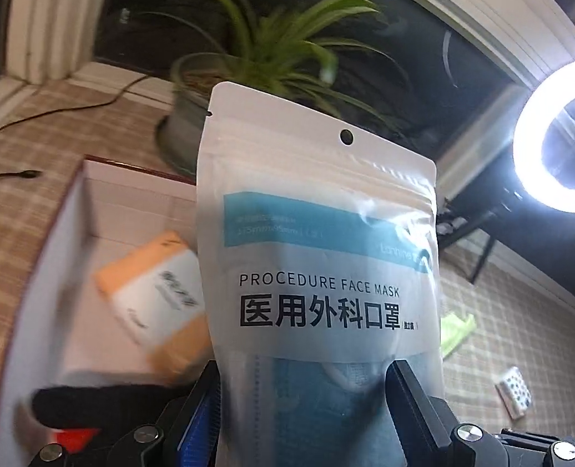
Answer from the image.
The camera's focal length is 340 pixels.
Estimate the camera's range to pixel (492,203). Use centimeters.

Roughly 45.3 centimeters

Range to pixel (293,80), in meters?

Roughly 0.393 meters

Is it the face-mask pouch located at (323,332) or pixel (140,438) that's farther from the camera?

The face-mask pouch located at (323,332)

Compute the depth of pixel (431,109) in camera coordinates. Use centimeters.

Roughly 49.1 centimeters

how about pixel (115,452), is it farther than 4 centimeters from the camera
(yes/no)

Yes

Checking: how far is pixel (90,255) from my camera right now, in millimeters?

Roughly 289 millimeters

